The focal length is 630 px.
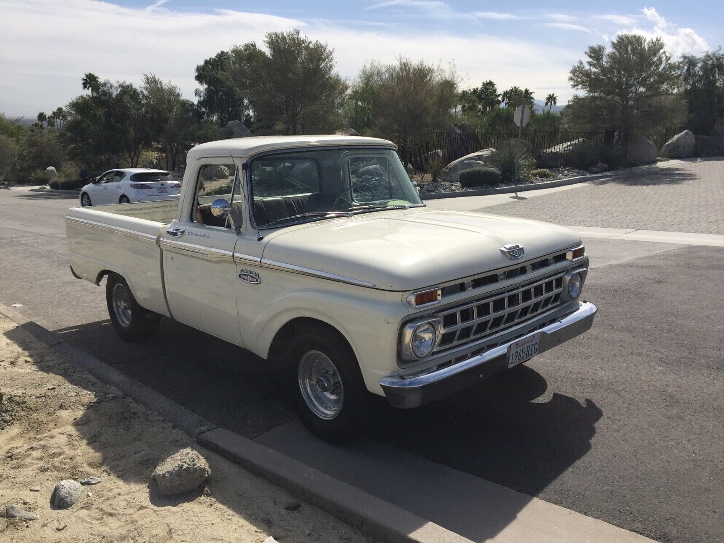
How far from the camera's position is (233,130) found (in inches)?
1480

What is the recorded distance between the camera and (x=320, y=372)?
4227mm

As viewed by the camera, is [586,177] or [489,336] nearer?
[489,336]

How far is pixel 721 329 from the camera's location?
6297 mm

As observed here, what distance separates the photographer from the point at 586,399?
4.81 m

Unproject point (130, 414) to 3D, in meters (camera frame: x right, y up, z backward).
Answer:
(-1.74, -1.08, -4.77)

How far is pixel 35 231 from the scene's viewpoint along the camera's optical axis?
50.2 ft

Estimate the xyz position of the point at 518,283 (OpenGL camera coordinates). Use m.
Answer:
(1.03, -0.08, -4.18)

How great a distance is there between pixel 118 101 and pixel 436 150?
19.1 metres

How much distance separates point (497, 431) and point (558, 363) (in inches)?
58.8

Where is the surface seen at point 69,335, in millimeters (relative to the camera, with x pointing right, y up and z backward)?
(-3151, -694, -6816)

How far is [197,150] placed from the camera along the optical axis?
5199 mm

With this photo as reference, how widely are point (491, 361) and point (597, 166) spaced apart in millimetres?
24318

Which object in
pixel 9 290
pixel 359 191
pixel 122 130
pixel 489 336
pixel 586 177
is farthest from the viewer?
pixel 122 130

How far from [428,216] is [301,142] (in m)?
1.15

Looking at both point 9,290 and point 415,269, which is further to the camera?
point 9,290

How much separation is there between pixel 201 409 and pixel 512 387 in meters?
2.47

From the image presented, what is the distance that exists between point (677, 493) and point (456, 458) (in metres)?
1.27

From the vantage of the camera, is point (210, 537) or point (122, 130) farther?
point (122, 130)

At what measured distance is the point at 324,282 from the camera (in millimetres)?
3906

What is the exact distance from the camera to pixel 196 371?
18.9ft

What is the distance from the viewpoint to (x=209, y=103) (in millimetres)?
54344

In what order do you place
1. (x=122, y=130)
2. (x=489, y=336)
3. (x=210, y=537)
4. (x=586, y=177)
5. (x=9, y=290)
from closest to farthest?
(x=210, y=537) → (x=489, y=336) → (x=9, y=290) → (x=586, y=177) → (x=122, y=130)
